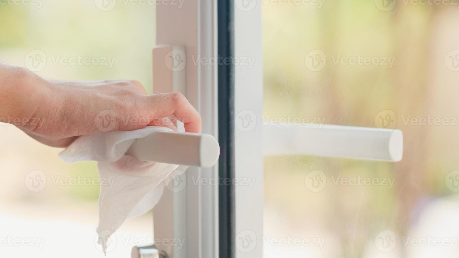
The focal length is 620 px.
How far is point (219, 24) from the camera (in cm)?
68.3
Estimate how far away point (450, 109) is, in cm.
55.7
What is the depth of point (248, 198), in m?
0.68
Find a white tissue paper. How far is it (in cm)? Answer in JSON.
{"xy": [121, 176], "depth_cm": 59.1}
